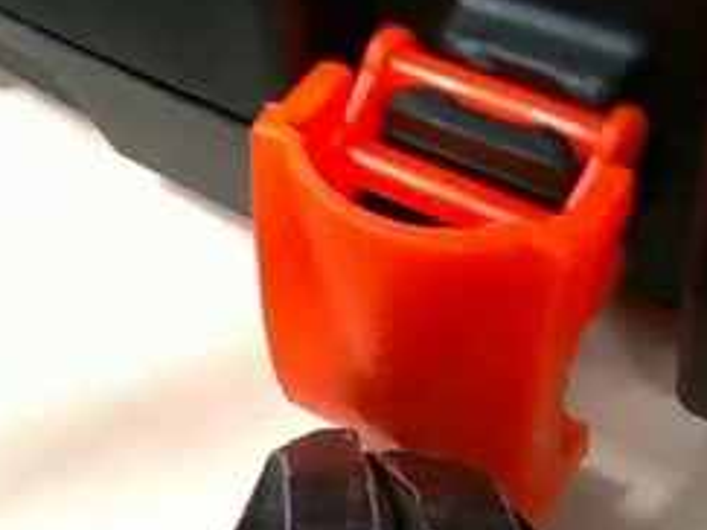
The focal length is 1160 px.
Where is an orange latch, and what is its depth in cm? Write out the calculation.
Location: (426, 324)
Edges: (255, 200), (591, 314)
Size in pixels = sqrt((591 - 255)^2 + (314 - 200)^2) = 355 px
Real size ≈ 3.0 cm
Distance from the camera = focal length * real size / size in pixels = 1160 * 3.0 / 355 = 9.8 cm
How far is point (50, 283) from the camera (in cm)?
14.4
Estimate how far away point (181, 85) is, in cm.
11.2
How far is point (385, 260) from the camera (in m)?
0.091
